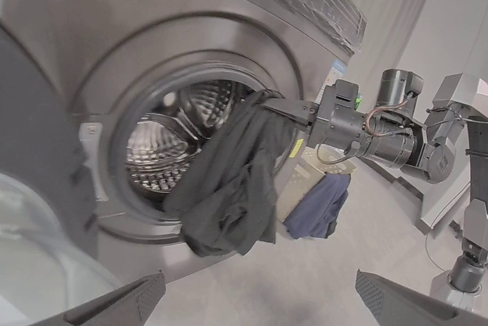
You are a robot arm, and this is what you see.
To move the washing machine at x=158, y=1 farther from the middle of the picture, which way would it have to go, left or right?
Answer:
left
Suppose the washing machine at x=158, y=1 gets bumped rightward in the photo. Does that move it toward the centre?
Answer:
yes
